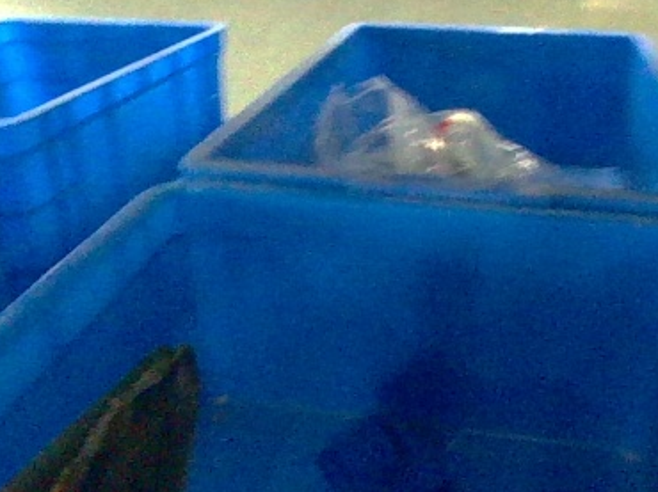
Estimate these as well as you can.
Relative to the camera, the point at 232,226 sits at a depth of 44 centimetres.
The segment joining the point at 45,347 and the point at 447,414 has a length of 24 centimetres.
A straight line from the point at 180,453 to the point at 232,226 would be 34 centimetres long.
From where the picture was taken, the point at 180,453 is about 10 centimetres away.
Depth comparison of the point at 125,98 and the point at 45,347: the farther is the point at 125,98.
From the viewpoint of this photo, the point at 447,414 is 45 centimetres away.
The point at 651,260 has a depth from the camera of 38 centimetres.
